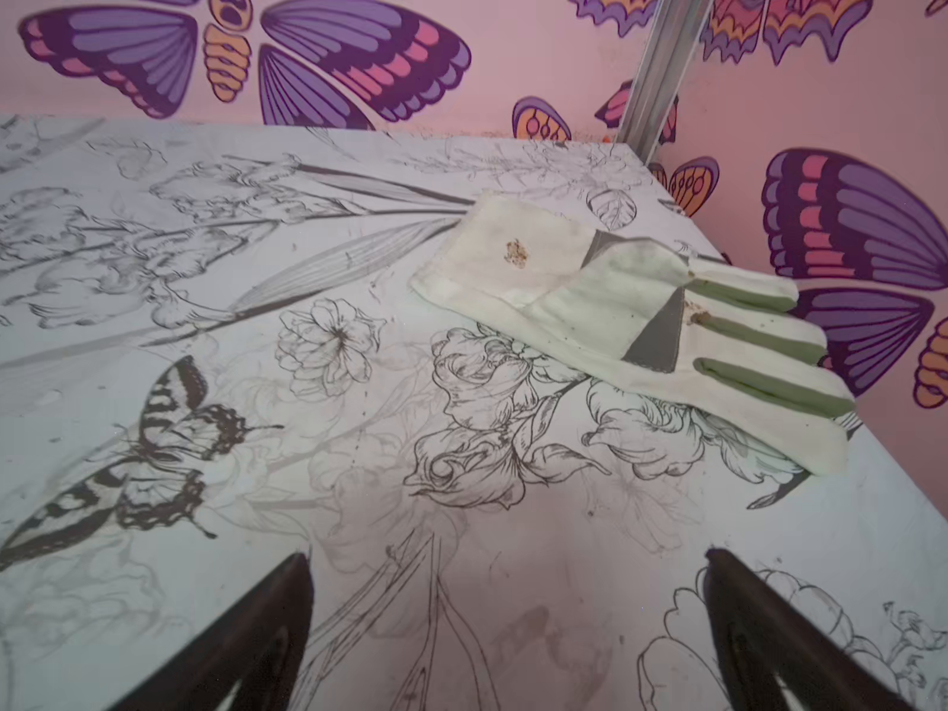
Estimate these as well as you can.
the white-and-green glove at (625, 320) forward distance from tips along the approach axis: 0.137 m.
